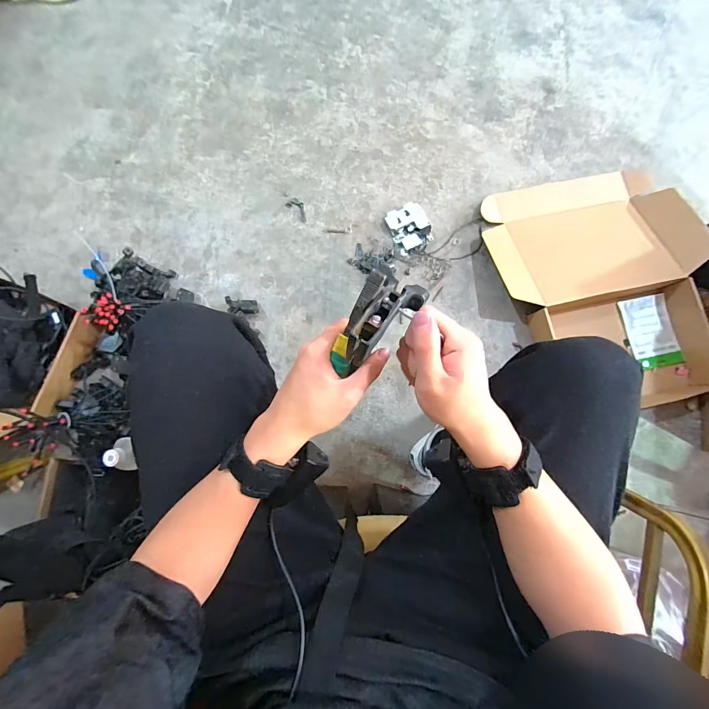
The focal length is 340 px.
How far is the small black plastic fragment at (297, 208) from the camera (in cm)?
90.1
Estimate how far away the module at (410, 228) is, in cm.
88.2
